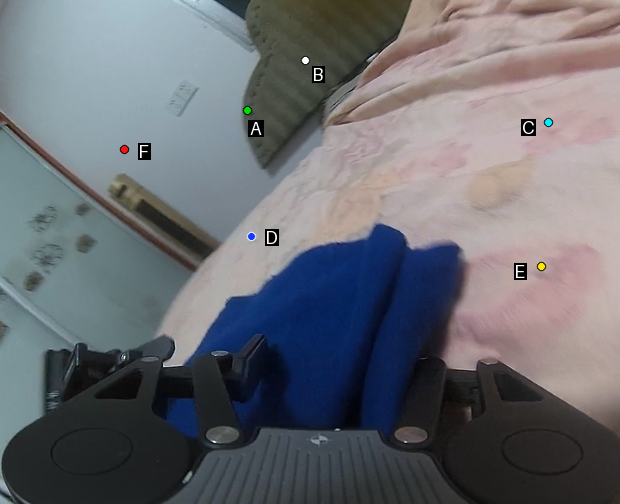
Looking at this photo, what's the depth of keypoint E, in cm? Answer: I'd estimate 9.1 cm.
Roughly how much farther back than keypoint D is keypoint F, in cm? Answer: By about 85.6 cm.
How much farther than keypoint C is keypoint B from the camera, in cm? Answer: I'd say 103.1 cm.
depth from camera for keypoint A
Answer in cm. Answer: Looks like 127.2 cm.
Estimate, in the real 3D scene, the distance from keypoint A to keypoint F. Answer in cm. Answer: Roughly 70.1 cm.
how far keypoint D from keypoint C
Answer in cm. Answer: About 47.6 cm apart.
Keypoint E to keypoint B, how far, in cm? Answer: About 132.3 cm apart.
